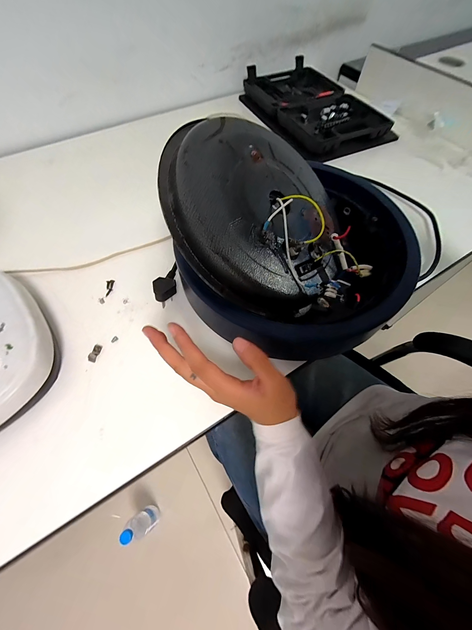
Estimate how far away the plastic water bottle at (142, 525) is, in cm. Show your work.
Endpoints: (119, 543), (159, 509)
True span ≈ 15.1 cm
Apparent span = √((159 − 119)² + (543 − 509)²) = 52 px
Focal length ≈ 250 px
Depth = focal length × true span ÷ apparent span = 250 × 15.1 ÷ 52 = 72.6 cm
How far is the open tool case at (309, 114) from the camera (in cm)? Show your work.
Endpoints: (248, 65), (365, 150)
True span ≈ 35.8 cm
Apparent span = √((365 − 248)² + (150 − 65)²) = 145 px
Depth = focal length × true span ÷ apparent span = 250 × 35.8 ÷ 145 = 61.7 cm
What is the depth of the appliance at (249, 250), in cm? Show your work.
Endpoints: (152, 283), (417, 281)
True span ≈ 32.2 cm
Apparent span = √((417 − 152)² + (283 − 281)²) = 265 px
Depth = focal length × true span ÷ apparent span = 250 × 32.2 ÷ 265 = 30.4 cm
